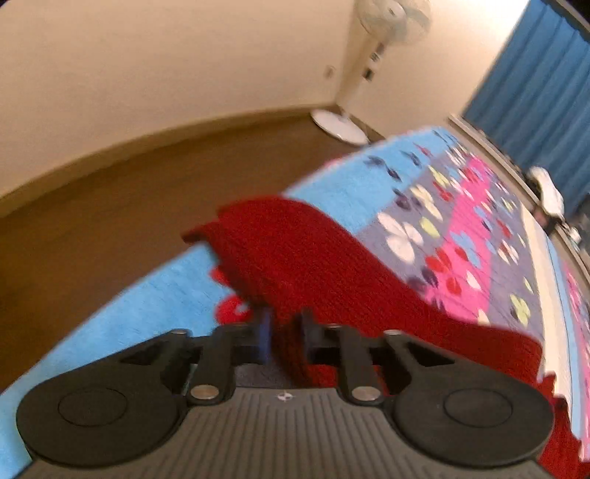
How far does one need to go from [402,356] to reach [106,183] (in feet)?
3.57

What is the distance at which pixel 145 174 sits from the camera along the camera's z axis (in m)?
0.93

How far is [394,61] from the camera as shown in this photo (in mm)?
1390

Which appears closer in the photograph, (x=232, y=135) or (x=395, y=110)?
(x=232, y=135)

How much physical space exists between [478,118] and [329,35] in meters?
1.51

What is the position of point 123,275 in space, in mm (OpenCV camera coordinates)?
(-470, 86, 687)

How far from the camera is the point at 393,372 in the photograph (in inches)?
2.96

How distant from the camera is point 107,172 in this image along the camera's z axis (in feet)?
2.90

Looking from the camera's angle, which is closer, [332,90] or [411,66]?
[411,66]

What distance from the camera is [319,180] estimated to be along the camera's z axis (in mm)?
267

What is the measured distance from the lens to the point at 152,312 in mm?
130

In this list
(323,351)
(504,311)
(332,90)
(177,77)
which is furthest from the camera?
(332,90)

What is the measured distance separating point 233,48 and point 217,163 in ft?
1.69

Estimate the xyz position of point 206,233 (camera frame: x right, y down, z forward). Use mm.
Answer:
(-52, -8, 171)

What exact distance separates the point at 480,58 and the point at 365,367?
6.455 ft

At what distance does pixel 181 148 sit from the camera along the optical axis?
3.546 ft

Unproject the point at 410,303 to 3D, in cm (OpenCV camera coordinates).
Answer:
(8.9, 4.2, 18.2)

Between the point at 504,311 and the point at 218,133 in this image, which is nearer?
the point at 504,311

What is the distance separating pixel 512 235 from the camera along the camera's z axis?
0.45 metres

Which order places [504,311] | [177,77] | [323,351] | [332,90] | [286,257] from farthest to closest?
1. [332,90]
2. [177,77]
3. [504,311]
4. [286,257]
5. [323,351]

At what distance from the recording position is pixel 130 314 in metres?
0.12

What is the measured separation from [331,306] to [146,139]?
1092 mm

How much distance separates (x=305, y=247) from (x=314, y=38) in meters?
1.49
